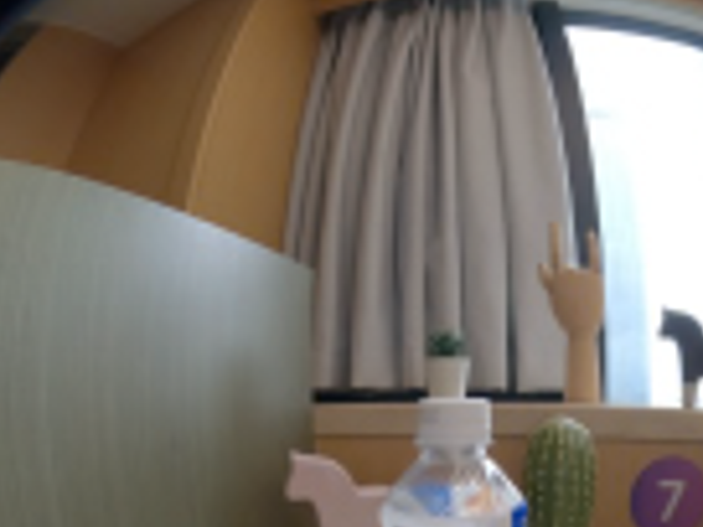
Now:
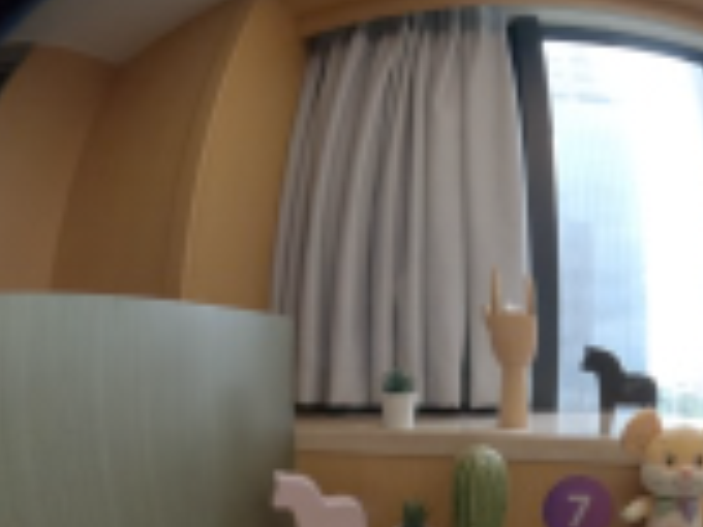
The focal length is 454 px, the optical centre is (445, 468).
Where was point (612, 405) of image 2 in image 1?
[695, 378]
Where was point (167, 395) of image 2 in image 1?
[146, 328]
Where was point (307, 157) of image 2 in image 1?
[323, 128]
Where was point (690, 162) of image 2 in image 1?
out of view
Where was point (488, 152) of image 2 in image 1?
[523, 121]
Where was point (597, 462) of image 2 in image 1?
[692, 438]
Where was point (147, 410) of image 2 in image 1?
[114, 343]
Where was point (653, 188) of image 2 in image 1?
[687, 171]
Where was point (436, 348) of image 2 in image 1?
[477, 324]
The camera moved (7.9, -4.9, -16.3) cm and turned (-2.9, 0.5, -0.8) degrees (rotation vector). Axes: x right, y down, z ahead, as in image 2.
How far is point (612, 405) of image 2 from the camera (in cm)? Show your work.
In image 1: (695, 378)
Lens distortion: too large to triangulate
Depth by eye: about 73.8 cm
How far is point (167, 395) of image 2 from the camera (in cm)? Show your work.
In image 1: (146, 328)
Lens distortion: too large to triangulate
Depth by eye: about 46.0 cm
